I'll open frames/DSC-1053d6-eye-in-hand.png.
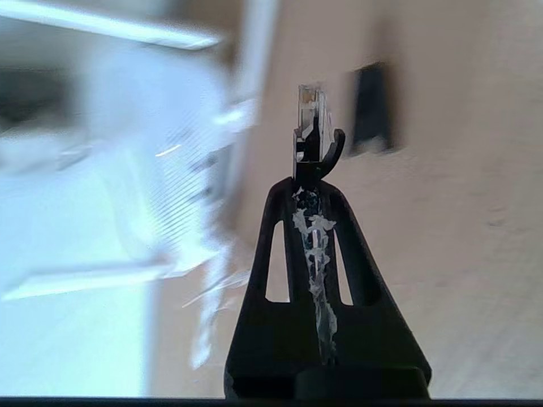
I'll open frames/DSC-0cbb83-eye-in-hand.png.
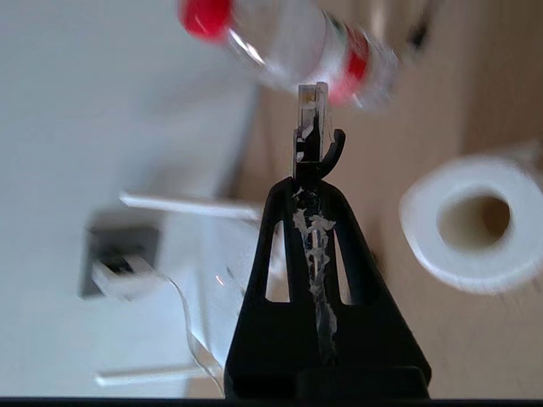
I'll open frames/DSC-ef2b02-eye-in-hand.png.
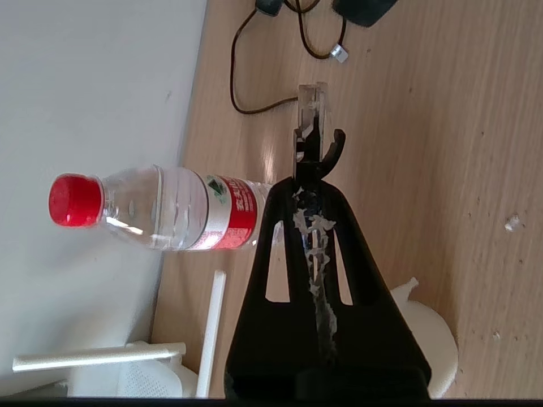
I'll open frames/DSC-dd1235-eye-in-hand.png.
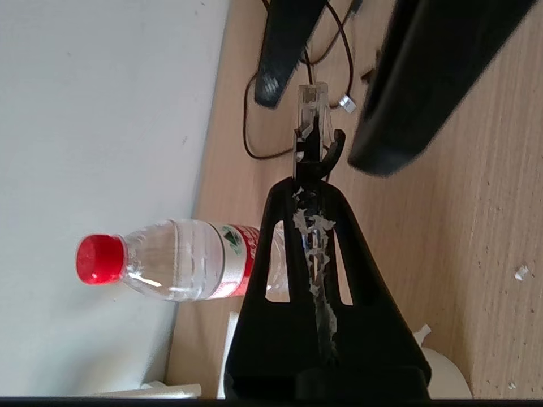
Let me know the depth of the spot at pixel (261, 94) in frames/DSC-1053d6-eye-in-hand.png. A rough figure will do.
Close to 32 centimetres.
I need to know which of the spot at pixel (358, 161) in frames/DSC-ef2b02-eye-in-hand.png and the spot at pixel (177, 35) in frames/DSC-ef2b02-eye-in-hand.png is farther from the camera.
That's the spot at pixel (177, 35) in frames/DSC-ef2b02-eye-in-hand.png.
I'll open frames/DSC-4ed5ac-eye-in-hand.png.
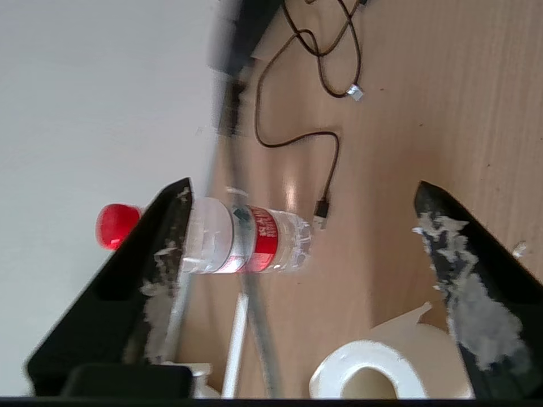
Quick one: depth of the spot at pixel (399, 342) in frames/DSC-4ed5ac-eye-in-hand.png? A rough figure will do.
That's 25 centimetres.
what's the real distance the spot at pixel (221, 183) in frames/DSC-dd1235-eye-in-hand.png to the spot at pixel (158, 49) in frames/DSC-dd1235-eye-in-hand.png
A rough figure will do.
approx 19 centimetres
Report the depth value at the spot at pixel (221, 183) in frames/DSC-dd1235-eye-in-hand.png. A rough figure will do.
Maybe 49 centimetres.
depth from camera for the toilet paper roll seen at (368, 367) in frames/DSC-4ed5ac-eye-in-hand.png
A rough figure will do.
Maybe 25 centimetres.
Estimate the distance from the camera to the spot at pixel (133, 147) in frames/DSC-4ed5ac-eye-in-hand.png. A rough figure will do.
I'd say 46 centimetres.
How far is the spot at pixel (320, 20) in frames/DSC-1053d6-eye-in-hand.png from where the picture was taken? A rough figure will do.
About 27 centimetres from the camera.
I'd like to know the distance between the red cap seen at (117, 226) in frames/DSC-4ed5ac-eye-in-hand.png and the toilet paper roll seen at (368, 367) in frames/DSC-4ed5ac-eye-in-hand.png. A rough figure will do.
Around 20 centimetres.
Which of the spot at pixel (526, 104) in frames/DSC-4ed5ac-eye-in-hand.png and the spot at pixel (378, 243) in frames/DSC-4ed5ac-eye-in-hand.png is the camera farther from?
The spot at pixel (378, 243) in frames/DSC-4ed5ac-eye-in-hand.png is further away.
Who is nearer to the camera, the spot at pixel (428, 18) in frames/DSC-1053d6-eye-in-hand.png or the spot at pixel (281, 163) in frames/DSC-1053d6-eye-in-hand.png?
It's the spot at pixel (428, 18) in frames/DSC-1053d6-eye-in-hand.png.
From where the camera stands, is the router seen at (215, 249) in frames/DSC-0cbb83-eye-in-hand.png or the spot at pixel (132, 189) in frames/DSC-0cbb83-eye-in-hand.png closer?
It's the spot at pixel (132, 189) in frames/DSC-0cbb83-eye-in-hand.png.
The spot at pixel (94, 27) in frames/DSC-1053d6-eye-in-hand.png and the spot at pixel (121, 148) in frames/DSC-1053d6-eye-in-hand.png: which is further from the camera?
The spot at pixel (121, 148) in frames/DSC-1053d6-eye-in-hand.png, it's more distant.
